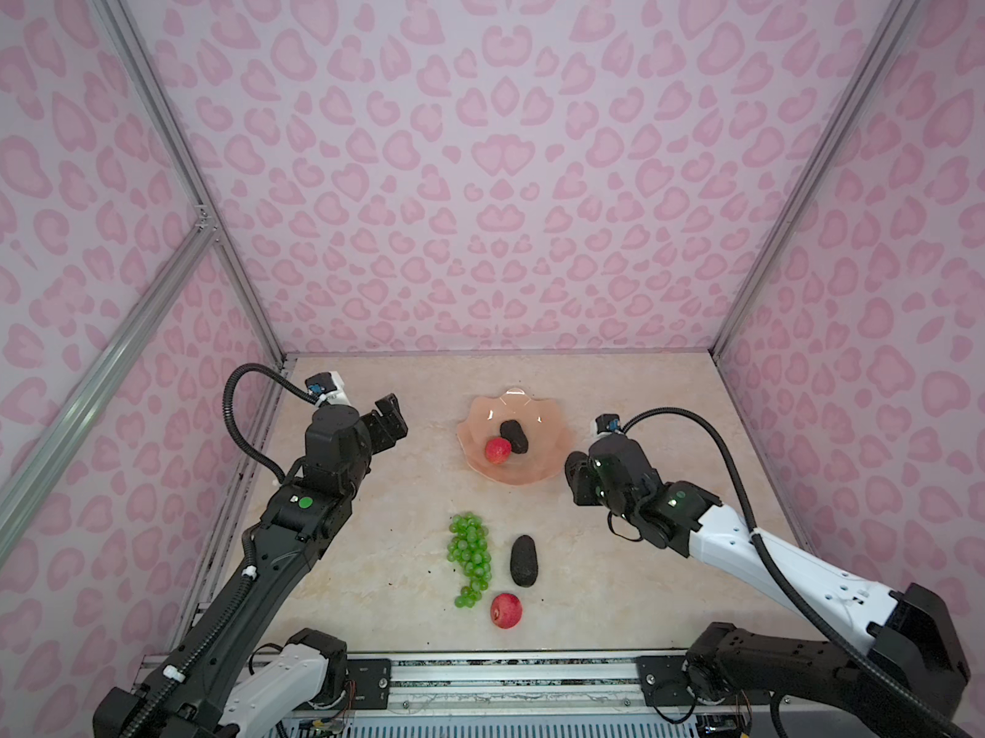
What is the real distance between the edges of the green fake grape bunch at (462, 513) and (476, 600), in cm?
15.5
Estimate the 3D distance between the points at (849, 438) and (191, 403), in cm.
126.6
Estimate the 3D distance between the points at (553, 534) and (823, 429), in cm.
58.0
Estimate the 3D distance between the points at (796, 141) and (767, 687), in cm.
91.8
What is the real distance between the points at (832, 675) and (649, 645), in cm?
35.4
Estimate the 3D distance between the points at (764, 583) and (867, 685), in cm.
10.8
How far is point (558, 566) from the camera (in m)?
0.875
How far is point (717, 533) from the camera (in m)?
0.527
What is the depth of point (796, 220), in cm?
94.6
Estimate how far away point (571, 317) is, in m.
1.186
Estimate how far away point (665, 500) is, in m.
0.580
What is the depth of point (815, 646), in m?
0.528
